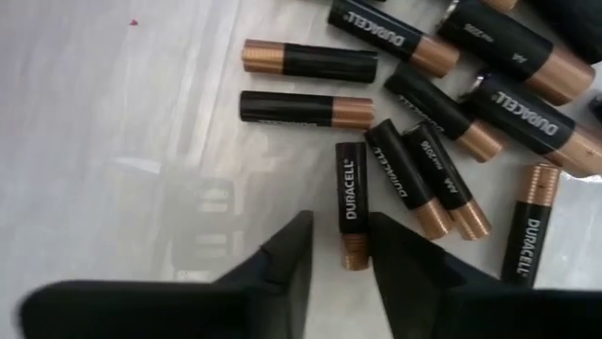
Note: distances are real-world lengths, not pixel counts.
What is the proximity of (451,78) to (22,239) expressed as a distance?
16.2 cm

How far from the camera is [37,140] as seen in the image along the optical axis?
105 mm

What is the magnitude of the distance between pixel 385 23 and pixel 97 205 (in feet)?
0.38

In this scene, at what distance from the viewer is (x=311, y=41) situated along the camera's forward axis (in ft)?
0.33

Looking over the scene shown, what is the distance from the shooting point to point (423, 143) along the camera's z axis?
3.82 inches

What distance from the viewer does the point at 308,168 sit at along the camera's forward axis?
4.18 inches

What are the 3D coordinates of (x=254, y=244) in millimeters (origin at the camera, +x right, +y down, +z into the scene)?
(-18, 26, 109)

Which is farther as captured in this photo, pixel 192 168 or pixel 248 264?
pixel 192 168

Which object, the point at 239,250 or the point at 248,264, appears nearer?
the point at 248,264

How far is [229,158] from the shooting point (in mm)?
106

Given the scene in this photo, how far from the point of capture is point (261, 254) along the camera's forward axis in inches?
2.88

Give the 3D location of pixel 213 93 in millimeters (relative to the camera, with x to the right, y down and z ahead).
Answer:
(-31, -27, 103)

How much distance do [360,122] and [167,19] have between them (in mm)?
73

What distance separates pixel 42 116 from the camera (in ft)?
0.34

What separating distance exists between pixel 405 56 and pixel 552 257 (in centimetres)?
9.0

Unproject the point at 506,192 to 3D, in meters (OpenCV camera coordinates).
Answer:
(0.072, 0.007, 0.107)

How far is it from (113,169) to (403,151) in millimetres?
99

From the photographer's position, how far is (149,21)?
0.331ft

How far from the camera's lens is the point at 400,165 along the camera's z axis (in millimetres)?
98

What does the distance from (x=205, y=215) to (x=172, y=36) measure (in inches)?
2.43
